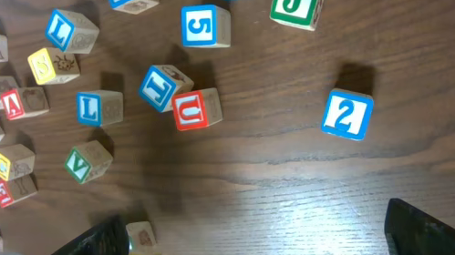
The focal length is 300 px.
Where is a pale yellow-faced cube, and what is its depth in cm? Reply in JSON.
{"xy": [53, 64], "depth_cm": 29.0}
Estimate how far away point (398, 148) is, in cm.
22.5
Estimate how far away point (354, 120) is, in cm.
20.2
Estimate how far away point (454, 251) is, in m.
0.063
